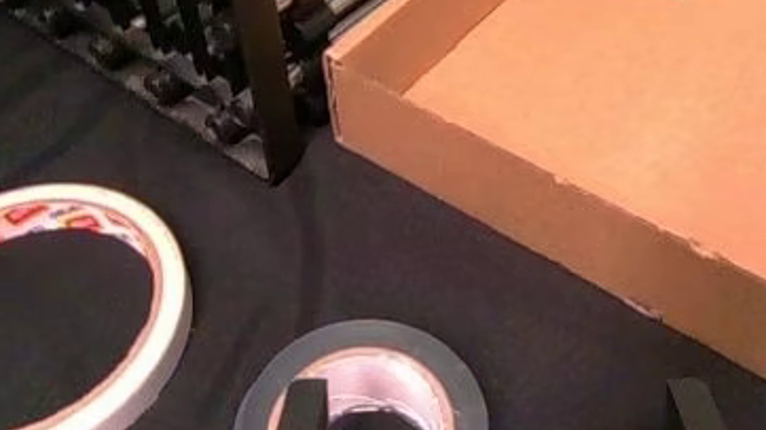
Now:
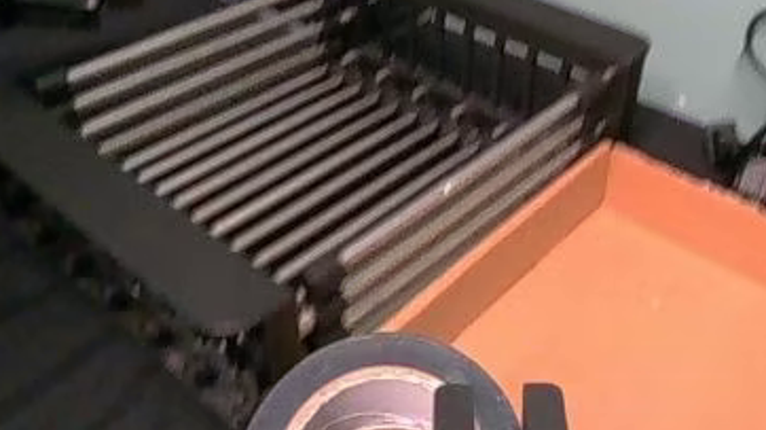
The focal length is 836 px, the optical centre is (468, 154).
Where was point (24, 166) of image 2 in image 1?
out of view
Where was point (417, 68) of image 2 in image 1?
out of view
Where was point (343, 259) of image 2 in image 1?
out of view
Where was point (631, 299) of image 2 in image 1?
out of view
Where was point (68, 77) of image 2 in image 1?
out of view
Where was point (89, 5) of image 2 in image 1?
out of view
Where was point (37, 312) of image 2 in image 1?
out of view
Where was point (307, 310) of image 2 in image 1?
out of view
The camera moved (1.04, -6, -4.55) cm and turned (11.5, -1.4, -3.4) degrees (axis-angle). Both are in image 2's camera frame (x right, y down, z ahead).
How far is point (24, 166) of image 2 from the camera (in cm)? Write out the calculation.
Match in image 1: out of view, so can't triangulate
Estimated depth ~ 32.4 cm
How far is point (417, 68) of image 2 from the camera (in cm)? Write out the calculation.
Match in image 1: out of view, so can't triangulate
Estimated depth ~ 53.6 cm
